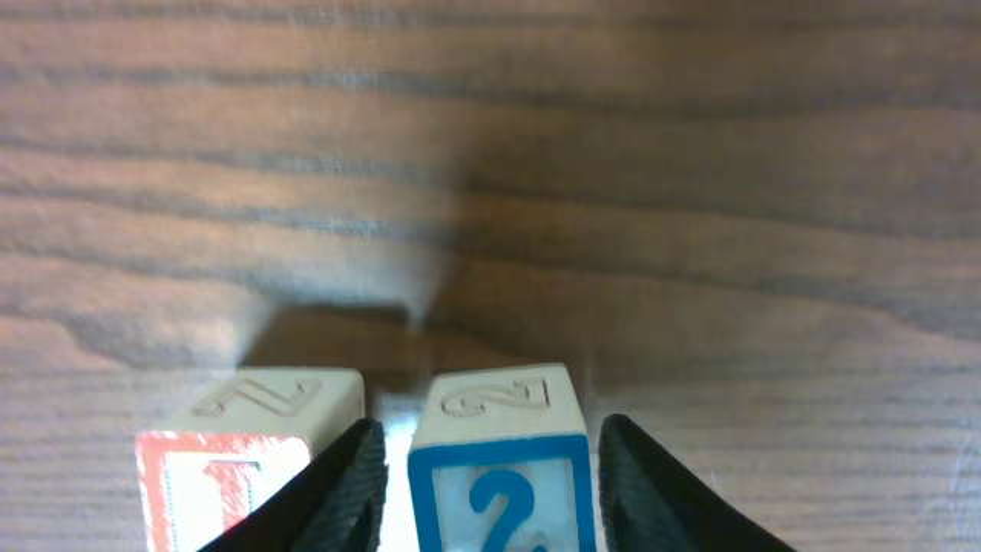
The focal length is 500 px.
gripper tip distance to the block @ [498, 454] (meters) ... 0.018
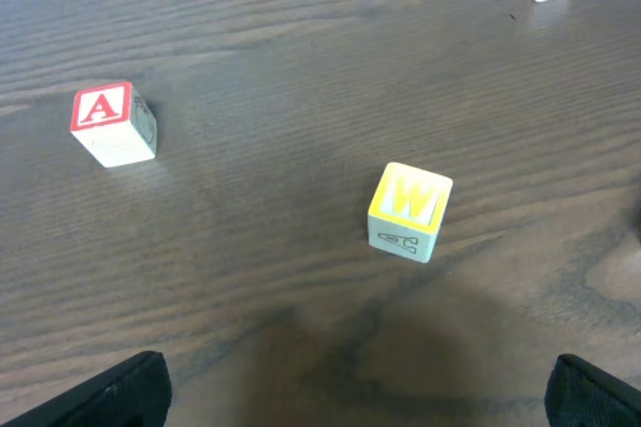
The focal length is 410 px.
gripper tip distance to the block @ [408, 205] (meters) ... 0.093
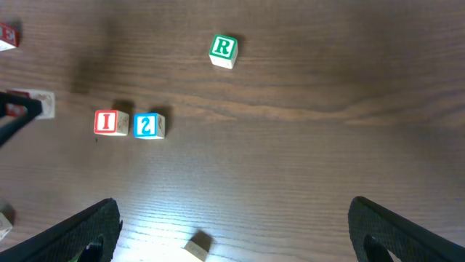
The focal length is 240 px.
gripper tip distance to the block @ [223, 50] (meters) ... 0.244
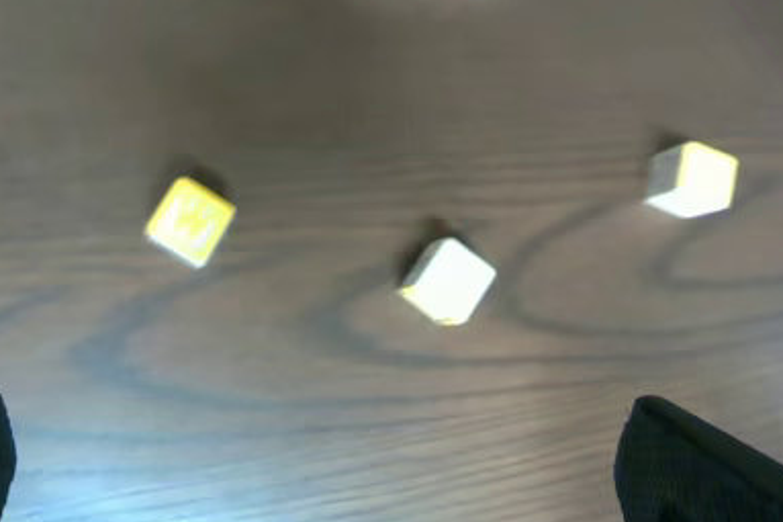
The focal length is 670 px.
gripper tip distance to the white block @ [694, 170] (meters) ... 0.333
